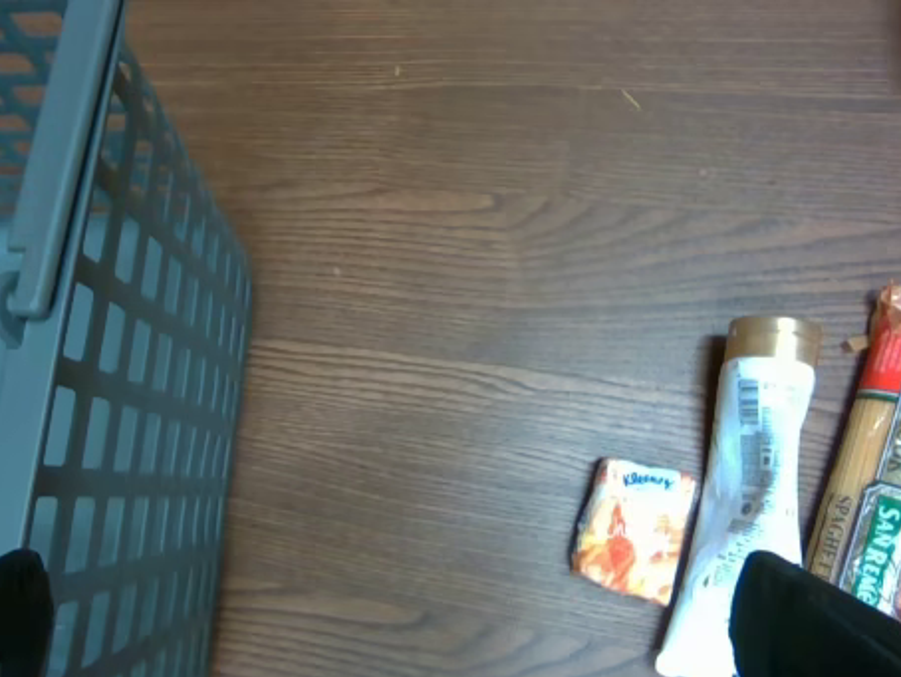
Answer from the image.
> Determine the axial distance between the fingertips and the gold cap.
~26.3 cm
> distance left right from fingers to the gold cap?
right 21.8 cm
